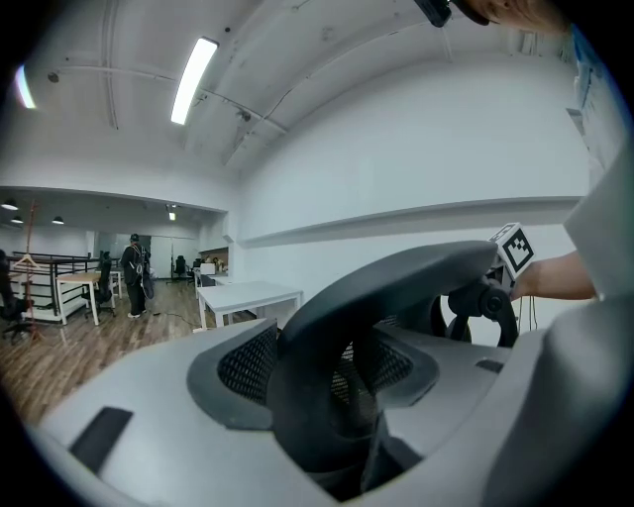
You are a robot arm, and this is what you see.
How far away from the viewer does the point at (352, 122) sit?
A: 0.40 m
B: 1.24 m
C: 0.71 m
B
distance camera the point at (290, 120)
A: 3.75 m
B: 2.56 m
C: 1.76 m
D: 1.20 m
C
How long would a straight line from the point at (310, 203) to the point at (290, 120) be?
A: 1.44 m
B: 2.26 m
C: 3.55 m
A
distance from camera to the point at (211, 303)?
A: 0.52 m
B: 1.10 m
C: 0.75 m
B
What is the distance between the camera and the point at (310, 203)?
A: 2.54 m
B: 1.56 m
B
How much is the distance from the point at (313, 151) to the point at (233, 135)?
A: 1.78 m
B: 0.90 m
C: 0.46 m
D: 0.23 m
A
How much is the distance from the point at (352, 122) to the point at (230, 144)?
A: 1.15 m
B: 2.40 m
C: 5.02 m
B
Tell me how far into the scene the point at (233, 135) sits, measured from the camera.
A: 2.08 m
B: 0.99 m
A
